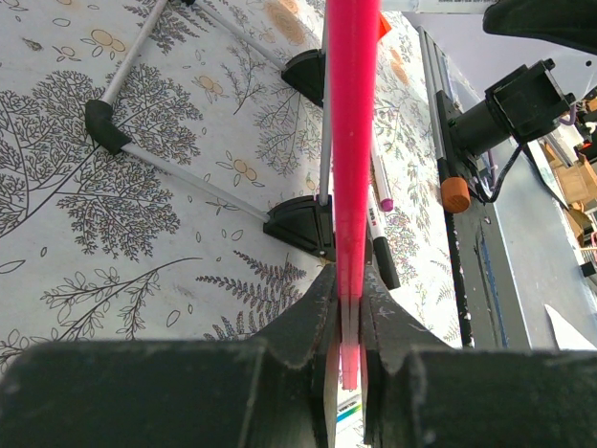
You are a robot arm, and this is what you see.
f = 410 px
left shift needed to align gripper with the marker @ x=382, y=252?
No
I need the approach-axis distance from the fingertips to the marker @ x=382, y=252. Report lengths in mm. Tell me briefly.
Close to 95 mm.
